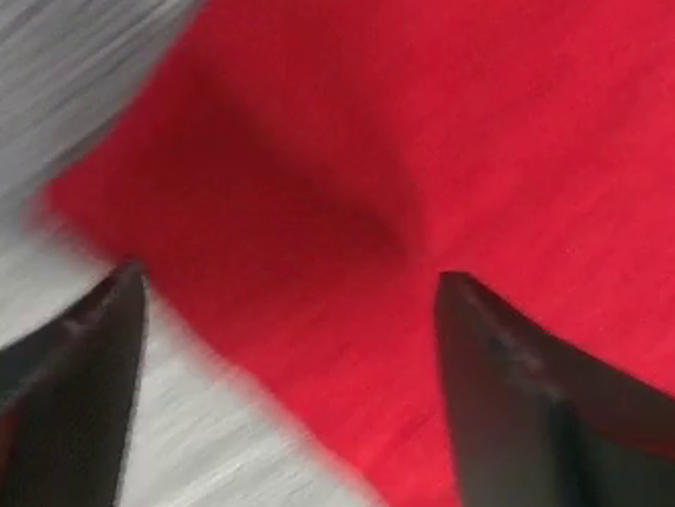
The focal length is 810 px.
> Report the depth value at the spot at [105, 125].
5.3 inches
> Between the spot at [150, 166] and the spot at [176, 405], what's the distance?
2.3 inches
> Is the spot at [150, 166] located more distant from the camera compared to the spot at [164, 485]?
No
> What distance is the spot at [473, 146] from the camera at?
6.0 inches
